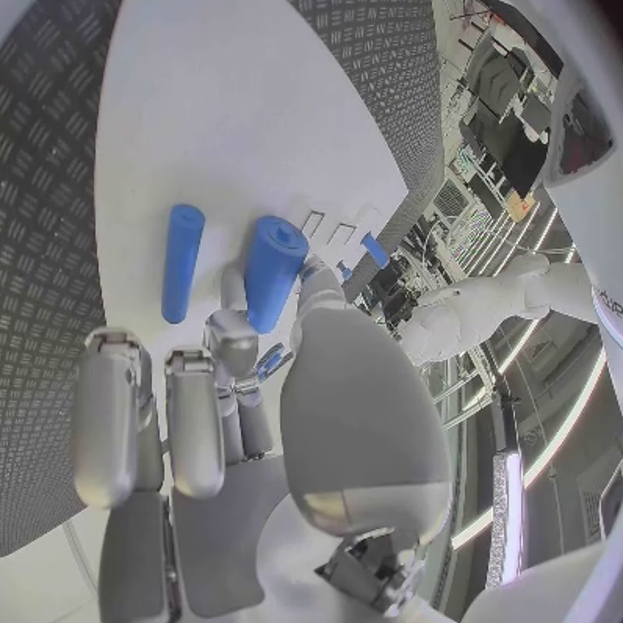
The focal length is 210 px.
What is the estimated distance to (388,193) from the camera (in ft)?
0.819

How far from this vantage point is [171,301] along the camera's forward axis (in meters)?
0.084

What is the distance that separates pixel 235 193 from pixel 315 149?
0.052 metres

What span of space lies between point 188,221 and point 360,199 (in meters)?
0.173

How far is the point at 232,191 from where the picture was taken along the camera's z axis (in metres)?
0.089

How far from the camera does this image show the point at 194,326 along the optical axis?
13.4 cm

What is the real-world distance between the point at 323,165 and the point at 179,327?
0.126m

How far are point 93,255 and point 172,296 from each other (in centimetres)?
3.9

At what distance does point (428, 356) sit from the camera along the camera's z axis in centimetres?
37.0

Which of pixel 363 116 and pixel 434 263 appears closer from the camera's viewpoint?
pixel 363 116

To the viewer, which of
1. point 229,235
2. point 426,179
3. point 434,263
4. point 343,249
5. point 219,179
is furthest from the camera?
point 434,263

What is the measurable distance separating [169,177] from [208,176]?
0.66 inches

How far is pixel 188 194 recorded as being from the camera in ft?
0.237

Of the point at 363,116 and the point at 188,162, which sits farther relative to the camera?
the point at 363,116

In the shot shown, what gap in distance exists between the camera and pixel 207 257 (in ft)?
0.340

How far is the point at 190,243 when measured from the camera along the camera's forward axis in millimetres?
71

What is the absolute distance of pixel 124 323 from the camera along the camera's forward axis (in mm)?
83

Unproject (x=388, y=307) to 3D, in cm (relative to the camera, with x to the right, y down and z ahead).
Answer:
(63.7, -3.0, 169.7)

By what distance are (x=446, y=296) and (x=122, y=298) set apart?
1.597 ft

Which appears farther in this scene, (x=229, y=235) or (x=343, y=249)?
(x=343, y=249)

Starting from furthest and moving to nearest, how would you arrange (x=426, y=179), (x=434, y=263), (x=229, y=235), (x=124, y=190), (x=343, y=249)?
1. (x=434, y=263)
2. (x=426, y=179)
3. (x=343, y=249)
4. (x=229, y=235)
5. (x=124, y=190)

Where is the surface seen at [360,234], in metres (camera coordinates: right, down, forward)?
(0.065, -0.080, 0.266)

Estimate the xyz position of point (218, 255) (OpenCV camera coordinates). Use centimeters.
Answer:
(-5.1, -2.6, 10.9)
